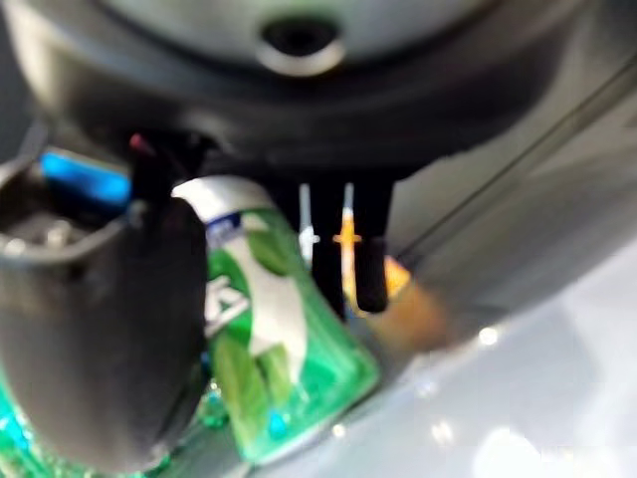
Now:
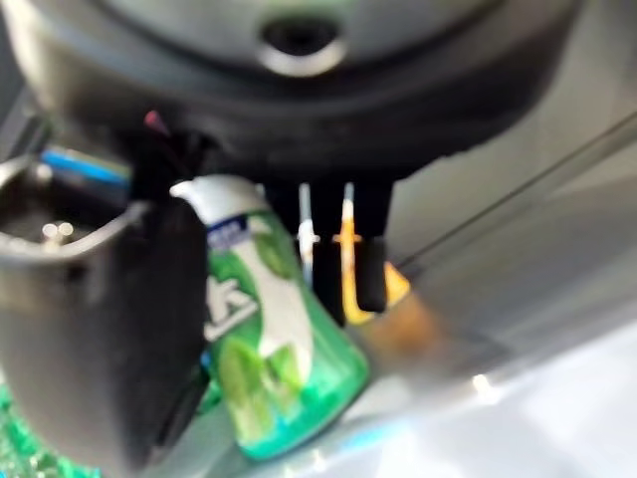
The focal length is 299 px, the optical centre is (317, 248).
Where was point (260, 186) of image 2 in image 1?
on the gripper
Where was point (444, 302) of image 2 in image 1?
[438, 291]
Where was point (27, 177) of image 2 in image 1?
on the gripper
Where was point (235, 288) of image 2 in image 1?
moved
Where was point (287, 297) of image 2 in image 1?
moved
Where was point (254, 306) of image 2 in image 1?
moved
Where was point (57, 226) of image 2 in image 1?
moved
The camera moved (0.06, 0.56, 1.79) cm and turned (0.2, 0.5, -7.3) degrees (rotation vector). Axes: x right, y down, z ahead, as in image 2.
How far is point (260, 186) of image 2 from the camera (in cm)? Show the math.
In image 1: it moves with the camera, so can't triangulate
Depth ≈ 8.8 cm
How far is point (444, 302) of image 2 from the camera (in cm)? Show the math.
In image 1: (438, 291)
Lens distortion: small
Without the rotation = (438, 291) rotated by (-0.2, -0.5, 7.3) degrees = (429, 307)
Disparity in x = 429 - 444 = -15 px
Pixels from centre = 429 - 317 = 112 px
Depth = (focal length · move right - pixels from centre · move ahead) / disparity = (299 · 0.06 - 112 · 1.79) / (-15) = (17.94 - 200.48) / (-15) = -182.54 / (-15) = 12.2 cm
